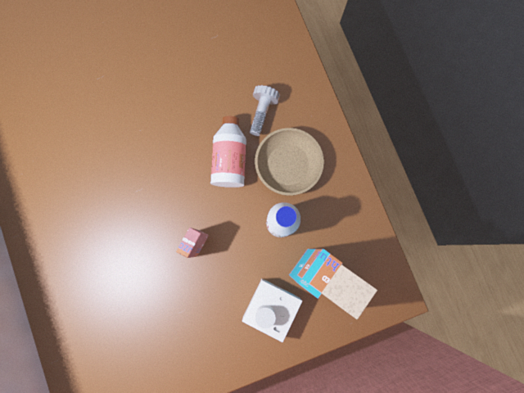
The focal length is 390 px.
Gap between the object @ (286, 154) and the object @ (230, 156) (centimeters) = 2
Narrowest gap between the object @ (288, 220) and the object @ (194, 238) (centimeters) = 11
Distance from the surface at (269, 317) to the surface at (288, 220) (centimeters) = 16
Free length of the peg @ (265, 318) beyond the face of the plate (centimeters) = 3
